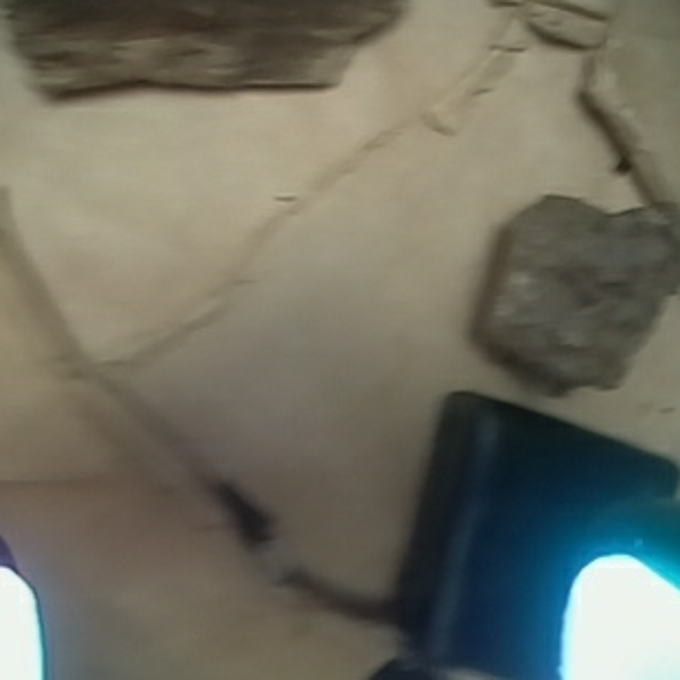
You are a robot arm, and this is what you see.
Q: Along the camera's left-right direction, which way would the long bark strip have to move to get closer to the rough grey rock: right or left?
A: right
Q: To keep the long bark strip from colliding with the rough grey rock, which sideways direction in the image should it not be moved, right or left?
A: right
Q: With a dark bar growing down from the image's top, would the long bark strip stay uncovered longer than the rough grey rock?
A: no
